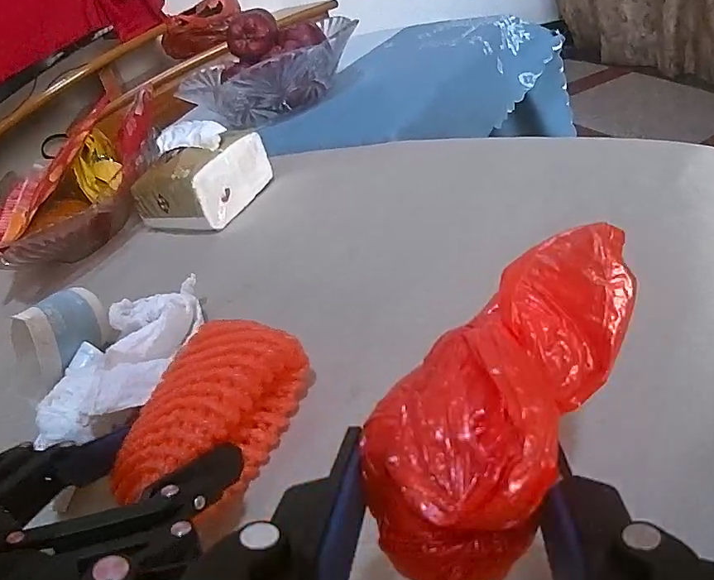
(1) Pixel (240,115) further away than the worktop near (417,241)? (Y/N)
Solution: Y.
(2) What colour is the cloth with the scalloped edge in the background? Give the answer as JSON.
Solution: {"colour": "blue"}
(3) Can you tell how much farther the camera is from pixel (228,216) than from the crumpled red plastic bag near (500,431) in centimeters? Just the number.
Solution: 34
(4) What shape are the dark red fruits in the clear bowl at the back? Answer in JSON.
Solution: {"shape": "round"}
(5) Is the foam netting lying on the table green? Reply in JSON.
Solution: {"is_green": false, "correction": "The foam netting is orange."}
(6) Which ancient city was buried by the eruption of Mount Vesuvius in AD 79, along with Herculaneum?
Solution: The city was Pompeii.
